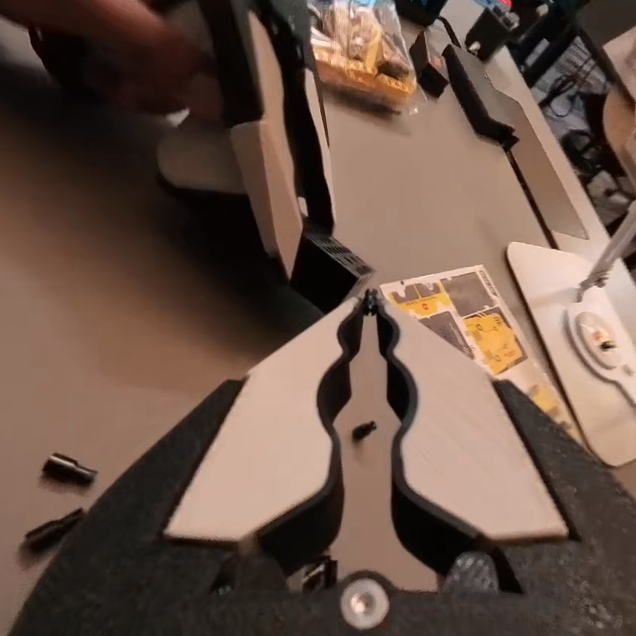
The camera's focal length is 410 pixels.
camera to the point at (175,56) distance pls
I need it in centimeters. 17.7
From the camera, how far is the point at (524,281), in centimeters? 37.1
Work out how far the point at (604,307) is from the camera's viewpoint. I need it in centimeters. 41.8
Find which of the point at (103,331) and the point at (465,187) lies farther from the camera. point at (465,187)
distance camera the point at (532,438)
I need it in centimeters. 7.4
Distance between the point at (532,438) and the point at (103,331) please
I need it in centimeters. 18.1
